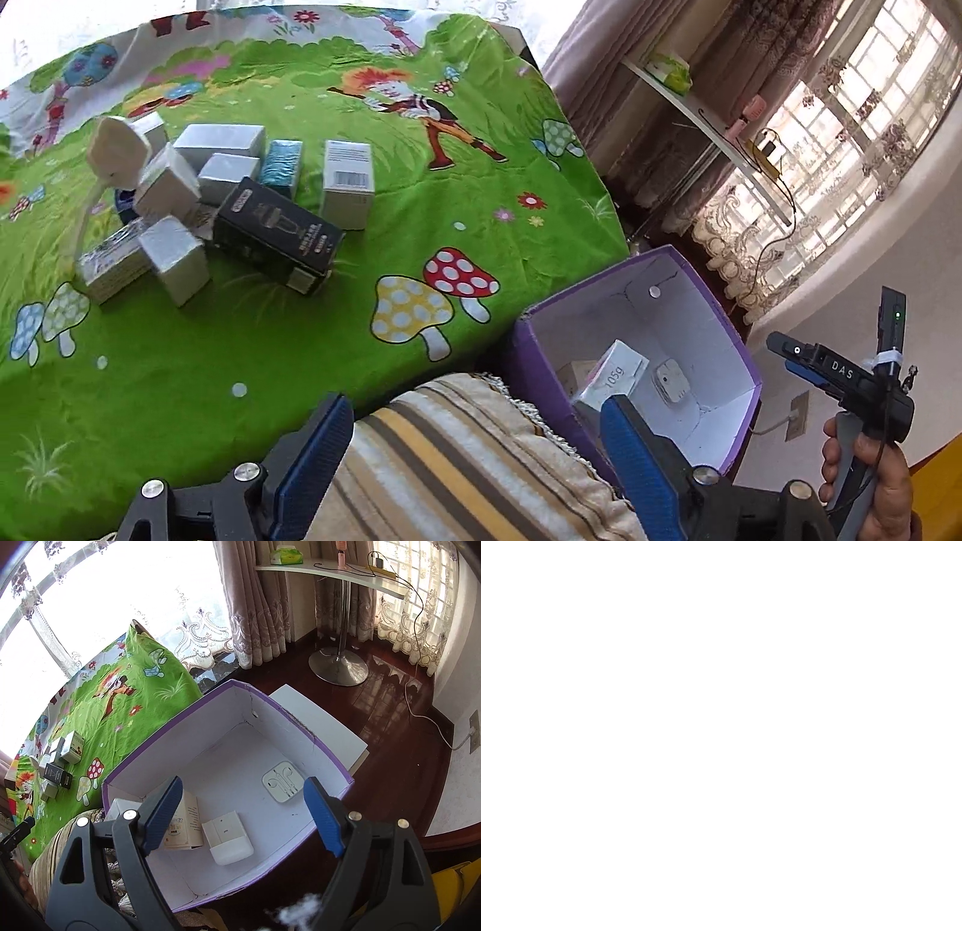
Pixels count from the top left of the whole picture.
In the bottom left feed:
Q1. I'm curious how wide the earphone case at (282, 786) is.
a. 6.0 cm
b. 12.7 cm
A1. a.

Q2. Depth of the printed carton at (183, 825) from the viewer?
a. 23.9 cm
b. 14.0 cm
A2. a.

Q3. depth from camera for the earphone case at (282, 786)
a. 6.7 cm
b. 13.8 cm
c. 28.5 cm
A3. c.

